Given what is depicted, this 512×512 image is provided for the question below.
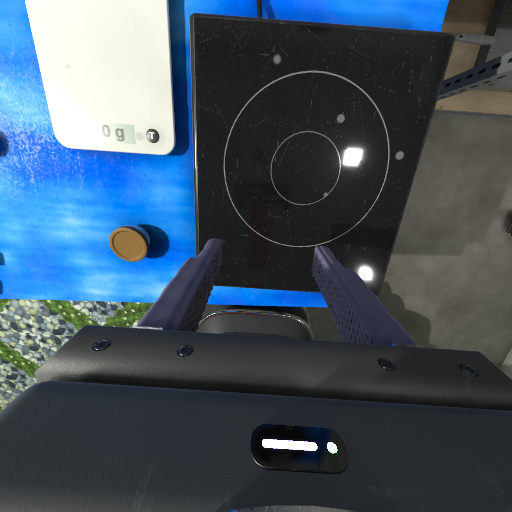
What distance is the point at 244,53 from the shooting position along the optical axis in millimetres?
263

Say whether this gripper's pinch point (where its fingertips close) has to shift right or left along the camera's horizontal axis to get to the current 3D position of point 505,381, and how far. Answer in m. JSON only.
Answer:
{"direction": "right", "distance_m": 0.060}

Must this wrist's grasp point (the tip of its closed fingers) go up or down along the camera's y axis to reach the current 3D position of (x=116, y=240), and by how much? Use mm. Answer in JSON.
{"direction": "up", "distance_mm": 24}

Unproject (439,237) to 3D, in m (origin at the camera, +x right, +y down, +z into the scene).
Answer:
(0.896, -0.090, 1.177)

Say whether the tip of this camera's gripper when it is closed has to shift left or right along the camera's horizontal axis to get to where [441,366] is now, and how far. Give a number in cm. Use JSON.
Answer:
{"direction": "right", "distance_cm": 4.4}

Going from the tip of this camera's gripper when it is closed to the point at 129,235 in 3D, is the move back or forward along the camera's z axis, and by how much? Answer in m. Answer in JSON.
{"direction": "forward", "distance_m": 0.171}

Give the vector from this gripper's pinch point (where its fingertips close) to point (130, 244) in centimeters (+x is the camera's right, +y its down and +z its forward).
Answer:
(-21.1, -1.8, 17.9)

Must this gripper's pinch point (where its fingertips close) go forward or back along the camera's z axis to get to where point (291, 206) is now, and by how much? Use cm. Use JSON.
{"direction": "forward", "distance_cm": 11.6}

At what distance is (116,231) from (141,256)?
0.053 m

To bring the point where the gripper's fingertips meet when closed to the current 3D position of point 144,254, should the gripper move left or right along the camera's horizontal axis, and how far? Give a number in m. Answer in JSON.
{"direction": "left", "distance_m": 0.192}

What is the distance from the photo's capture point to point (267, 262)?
355 millimetres

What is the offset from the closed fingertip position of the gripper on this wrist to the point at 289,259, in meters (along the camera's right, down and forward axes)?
(0.039, 0.006, 0.144)

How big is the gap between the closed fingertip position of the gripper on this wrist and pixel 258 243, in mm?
137

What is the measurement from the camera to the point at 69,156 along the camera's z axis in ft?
1.200

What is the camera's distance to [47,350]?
1.483 meters

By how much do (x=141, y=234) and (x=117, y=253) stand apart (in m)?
0.056

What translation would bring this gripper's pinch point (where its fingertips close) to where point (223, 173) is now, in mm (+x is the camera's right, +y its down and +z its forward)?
(-52, -105, 102)

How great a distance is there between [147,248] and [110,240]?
57 millimetres

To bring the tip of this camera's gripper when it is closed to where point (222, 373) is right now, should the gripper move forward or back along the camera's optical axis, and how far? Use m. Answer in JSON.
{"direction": "back", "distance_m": 0.145}

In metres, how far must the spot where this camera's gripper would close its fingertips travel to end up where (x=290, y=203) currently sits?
0.139
